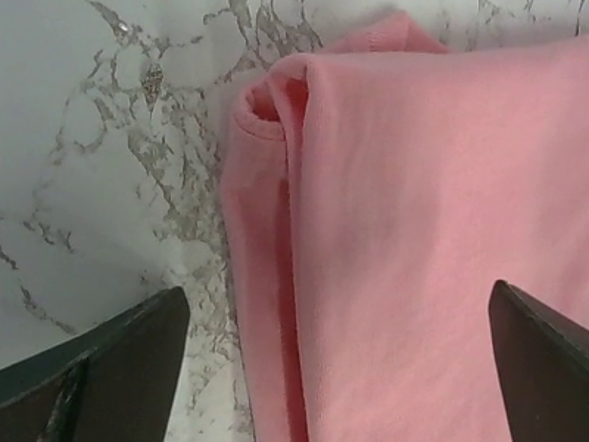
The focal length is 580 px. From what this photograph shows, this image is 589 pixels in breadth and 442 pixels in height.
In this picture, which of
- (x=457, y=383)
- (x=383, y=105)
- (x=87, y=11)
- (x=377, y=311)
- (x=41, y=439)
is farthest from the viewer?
(x=457, y=383)

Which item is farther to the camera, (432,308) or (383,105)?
(432,308)

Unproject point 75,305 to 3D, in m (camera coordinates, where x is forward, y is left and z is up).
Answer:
(0.140, 0.051, -0.020)

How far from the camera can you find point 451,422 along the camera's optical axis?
0.665 feet

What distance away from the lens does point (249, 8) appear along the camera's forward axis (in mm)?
145

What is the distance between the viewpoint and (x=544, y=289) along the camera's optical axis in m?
0.227

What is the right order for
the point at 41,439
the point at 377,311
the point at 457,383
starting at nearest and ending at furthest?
the point at 41,439 → the point at 377,311 → the point at 457,383

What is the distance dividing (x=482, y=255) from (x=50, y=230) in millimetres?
133

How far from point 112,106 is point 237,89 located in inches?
1.26

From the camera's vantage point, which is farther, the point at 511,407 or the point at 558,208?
the point at 558,208

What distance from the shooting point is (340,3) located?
0.160 m

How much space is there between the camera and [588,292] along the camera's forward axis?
0.248m

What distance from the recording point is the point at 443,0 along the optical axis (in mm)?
183

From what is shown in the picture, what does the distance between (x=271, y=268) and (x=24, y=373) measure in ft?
0.238

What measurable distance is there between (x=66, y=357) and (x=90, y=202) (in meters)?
0.047

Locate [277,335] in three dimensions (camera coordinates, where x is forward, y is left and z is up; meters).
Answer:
(0.161, 0.004, -0.032)

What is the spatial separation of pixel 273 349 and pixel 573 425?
88 mm

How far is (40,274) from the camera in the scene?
0.439 feet

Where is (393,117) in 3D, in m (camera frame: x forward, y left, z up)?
(0.149, -0.026, 0.027)

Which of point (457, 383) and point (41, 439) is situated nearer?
point (41, 439)

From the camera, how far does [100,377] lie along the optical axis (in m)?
0.099

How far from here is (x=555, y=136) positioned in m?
0.203

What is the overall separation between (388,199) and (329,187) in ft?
0.072
